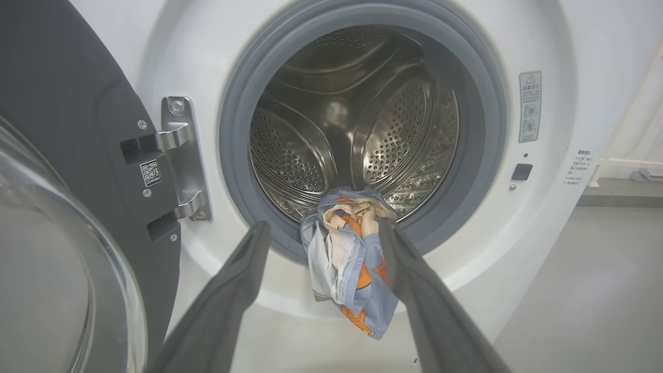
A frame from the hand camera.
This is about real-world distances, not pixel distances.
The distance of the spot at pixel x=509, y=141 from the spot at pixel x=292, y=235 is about 28.2 centimeters.
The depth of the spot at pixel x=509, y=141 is 28.1 centimeters.
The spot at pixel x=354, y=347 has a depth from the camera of 40.0 centimeters.
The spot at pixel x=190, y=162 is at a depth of 23.9 centimeters.
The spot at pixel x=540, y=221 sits 31.4 centimeters from the camera.
